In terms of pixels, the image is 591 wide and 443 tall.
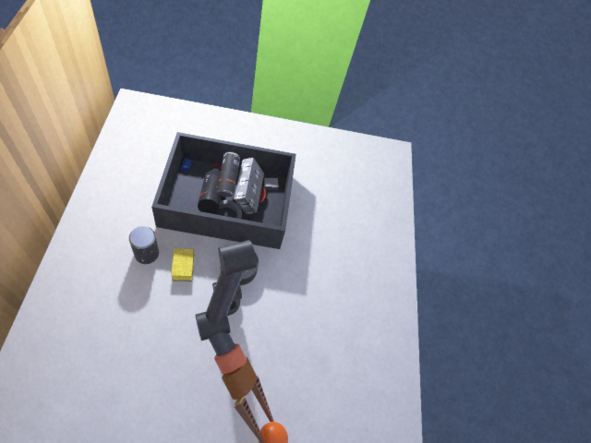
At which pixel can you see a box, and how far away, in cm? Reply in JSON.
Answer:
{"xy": [249, 185], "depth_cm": 138.5}

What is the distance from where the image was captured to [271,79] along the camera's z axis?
8.760 ft

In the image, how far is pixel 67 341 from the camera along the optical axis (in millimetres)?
1161

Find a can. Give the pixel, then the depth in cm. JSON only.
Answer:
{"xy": [144, 245], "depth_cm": 122.2}

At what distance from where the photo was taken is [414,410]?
1.23 meters

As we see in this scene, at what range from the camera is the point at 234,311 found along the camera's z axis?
1.26 metres

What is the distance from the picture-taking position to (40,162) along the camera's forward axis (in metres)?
1.23

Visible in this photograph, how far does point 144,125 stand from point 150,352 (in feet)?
2.70

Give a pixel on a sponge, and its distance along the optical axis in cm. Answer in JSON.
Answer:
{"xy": [183, 265], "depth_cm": 129.0}

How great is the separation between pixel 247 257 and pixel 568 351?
223.8 centimetres

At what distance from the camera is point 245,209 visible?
1.40 meters

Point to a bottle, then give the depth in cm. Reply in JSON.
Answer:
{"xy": [211, 192], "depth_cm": 136.4}

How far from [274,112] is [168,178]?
164.4 cm

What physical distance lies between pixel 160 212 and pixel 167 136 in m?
0.40

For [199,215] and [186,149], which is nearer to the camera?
[199,215]

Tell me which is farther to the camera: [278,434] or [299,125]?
[299,125]

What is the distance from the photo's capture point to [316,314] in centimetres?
132.0

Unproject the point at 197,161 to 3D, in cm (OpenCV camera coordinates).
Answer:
(-34.6, -21.2, 153.2)

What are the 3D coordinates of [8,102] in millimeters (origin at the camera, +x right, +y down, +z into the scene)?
(-697, -288, 1036)

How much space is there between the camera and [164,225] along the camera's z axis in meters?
1.36

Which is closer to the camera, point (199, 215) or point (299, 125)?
point (199, 215)
